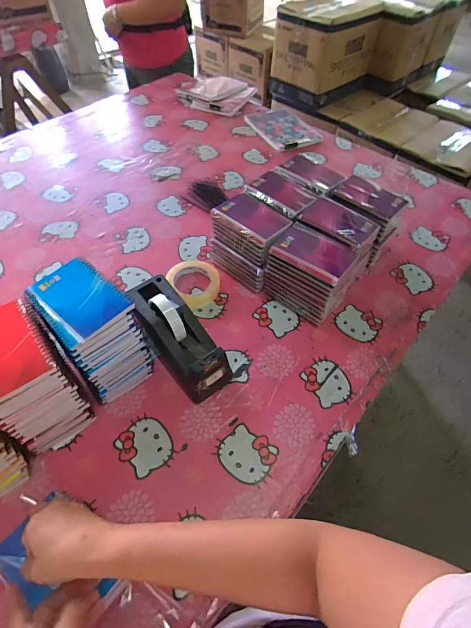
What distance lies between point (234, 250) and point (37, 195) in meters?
0.554

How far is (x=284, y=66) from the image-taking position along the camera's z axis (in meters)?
1.853

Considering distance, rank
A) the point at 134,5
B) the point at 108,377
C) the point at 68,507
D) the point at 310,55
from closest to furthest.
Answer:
the point at 68,507 → the point at 108,377 → the point at 134,5 → the point at 310,55

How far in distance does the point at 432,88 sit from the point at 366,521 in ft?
7.458

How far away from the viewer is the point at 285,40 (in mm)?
1754

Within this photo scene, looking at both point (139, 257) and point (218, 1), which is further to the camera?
point (218, 1)

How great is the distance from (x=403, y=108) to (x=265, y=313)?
189.0 cm

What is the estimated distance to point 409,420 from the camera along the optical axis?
4.670 ft

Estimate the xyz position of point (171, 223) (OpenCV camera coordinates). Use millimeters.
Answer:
(-148, -211, 831)

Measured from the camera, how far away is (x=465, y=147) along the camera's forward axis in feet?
5.278

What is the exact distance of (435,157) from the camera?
1.679m

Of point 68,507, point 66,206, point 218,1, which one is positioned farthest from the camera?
point 218,1

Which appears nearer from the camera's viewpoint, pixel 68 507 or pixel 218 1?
pixel 68 507

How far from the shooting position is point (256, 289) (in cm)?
70.4

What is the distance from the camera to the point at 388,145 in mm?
1739

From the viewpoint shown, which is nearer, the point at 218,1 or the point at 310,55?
the point at 310,55

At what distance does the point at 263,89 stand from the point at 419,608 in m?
2.376

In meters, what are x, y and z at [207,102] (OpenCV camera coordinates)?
(-0.093, -0.693, 1.171)

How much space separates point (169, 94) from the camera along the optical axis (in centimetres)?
123.1

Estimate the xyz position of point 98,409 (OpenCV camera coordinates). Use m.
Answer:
(-0.217, 0.151, 0.563)

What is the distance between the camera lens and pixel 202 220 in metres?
0.835

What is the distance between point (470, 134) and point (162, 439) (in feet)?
6.507

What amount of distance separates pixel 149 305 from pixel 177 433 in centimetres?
20.2
